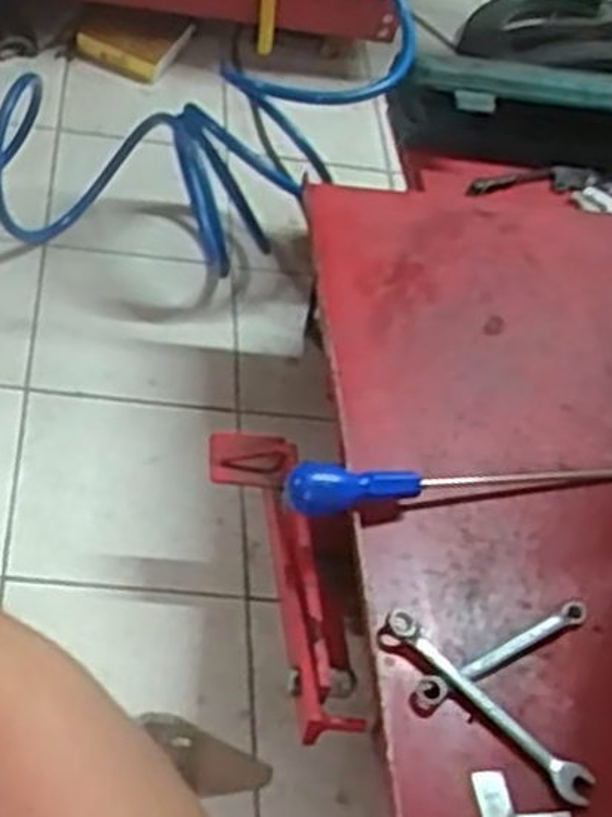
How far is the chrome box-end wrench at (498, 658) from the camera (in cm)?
66.0
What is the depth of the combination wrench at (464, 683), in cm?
63.5
